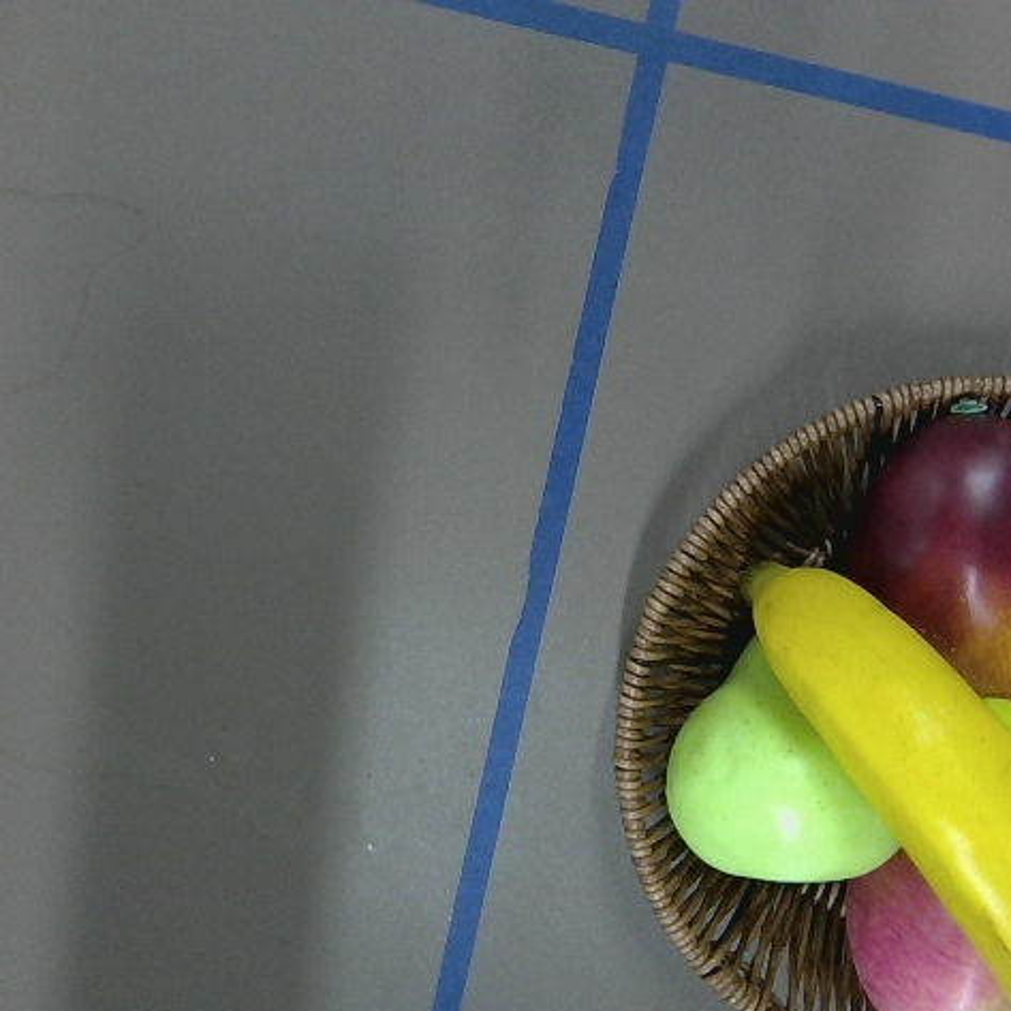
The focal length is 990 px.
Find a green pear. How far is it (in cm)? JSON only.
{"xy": [766, 806], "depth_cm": 27.8}
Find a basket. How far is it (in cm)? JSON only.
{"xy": [766, 941], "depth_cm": 32.8}
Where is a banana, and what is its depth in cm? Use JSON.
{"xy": [971, 806], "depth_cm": 23.4}
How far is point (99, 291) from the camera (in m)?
0.33
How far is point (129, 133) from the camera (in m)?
0.32
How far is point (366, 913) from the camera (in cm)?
35.5
